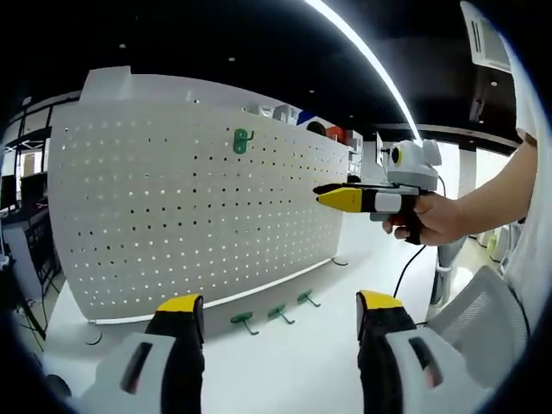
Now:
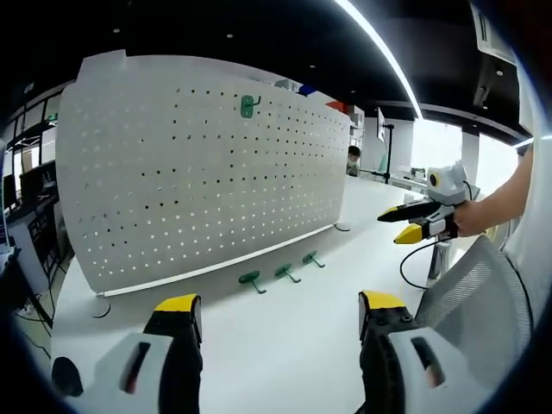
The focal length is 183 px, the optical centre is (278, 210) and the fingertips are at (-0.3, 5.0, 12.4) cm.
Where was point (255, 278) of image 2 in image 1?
[247, 318]
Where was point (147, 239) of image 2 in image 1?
[137, 275]
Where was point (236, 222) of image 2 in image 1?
[229, 262]
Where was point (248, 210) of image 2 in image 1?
[241, 249]
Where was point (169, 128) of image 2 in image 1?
[163, 163]
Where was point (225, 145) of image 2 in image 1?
[217, 182]
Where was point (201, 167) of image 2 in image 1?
[193, 206]
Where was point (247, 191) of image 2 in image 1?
[240, 230]
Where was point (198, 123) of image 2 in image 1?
[191, 158]
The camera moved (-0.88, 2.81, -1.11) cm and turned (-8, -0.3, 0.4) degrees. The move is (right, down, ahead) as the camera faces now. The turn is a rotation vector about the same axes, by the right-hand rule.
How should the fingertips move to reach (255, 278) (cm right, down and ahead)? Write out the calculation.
Match in image 1: (247, 318)
Lens distortion: too large to triangulate
Depth by eye ≈ 33.4 cm
Right of the camera ≈ -4.4 cm
Down from the camera ≈ 13.0 cm
Offset = (right, down, depth) − fingertips = (-4.4, 13.0, 33.4) − (-0.3, 5.0, 12.4) = (-4.1, 8.0, 21.0) cm
Would closing now pinch that exact spot? no
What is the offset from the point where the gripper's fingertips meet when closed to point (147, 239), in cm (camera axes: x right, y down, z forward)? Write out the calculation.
Match in image 1: (137, 275)
Lens distortion: too large to triangulate
Depth by eye ≈ 24.4 cm
Right of the camera ≈ -21.8 cm
Down from the camera ≈ 4.7 cm
Offset = (right, down, depth) − fingertips = (-21.8, 4.7, 24.4) − (-0.3, 5.0, 12.4) = (-21.5, -0.3, 12.0) cm
Would closing now pinch that exact spot? no
